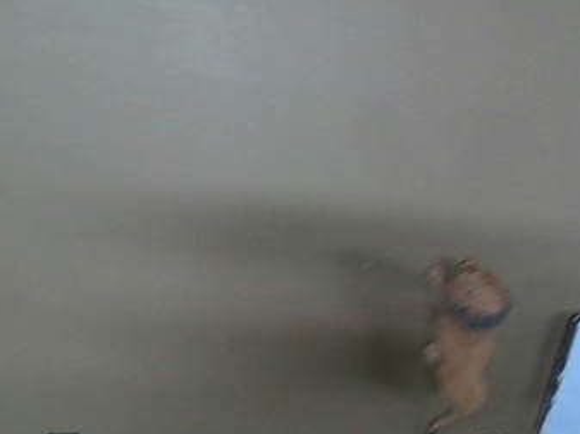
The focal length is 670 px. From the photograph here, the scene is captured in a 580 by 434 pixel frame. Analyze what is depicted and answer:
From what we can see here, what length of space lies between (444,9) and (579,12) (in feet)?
0.267

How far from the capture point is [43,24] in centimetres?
38.8

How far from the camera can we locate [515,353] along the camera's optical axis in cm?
42.4

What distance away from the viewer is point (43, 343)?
421 mm

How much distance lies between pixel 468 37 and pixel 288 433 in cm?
27.2

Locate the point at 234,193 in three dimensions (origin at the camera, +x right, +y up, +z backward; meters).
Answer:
(-0.033, 0.014, -0.406)

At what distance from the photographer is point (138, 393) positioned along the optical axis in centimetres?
42.8

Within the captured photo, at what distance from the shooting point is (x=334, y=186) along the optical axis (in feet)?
1.331

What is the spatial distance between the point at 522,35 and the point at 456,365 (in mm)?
199

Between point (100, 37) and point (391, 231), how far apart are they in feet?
0.681

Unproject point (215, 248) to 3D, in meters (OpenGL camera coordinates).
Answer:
(-0.045, -0.019, -0.412)

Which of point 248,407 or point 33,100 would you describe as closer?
point 33,100

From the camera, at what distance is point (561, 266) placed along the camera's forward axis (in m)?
0.414

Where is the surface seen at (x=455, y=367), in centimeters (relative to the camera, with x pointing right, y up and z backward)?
(9.6, -8.7, -38.5)

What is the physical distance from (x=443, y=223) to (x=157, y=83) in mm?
192

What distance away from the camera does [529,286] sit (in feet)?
1.365

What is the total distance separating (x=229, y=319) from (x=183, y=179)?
9.1cm

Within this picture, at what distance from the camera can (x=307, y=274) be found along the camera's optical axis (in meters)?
0.415

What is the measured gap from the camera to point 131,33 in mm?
389

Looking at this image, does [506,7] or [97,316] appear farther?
[97,316]
